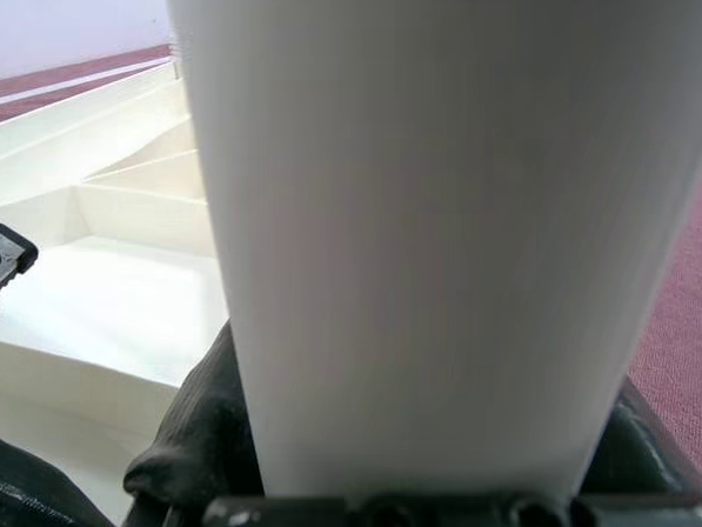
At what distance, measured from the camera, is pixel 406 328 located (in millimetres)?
61

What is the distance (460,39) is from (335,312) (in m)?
0.035

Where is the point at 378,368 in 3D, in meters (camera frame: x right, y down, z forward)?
(0.004, 0.014, 0.064)

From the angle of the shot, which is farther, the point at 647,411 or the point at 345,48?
the point at 647,411

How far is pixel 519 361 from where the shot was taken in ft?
0.200

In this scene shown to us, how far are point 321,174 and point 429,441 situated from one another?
1.61 inches

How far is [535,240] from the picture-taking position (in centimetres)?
5.3

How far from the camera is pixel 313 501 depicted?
0.198 feet

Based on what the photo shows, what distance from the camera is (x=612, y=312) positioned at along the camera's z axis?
0.061 metres

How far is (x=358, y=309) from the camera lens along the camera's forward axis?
0.200 ft

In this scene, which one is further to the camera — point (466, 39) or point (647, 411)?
point (647, 411)

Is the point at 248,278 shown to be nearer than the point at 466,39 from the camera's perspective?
No

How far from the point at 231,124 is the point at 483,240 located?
0.105ft

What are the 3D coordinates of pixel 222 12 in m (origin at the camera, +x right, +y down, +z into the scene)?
(-0.013, -0.026, 0.049)

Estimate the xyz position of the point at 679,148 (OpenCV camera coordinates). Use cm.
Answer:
(3.5, -1.2, 5.1)

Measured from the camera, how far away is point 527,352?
0.060 meters

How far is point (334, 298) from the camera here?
6.1 centimetres

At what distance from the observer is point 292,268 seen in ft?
0.202

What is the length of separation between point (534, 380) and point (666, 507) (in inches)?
0.79

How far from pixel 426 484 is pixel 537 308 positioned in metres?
0.033
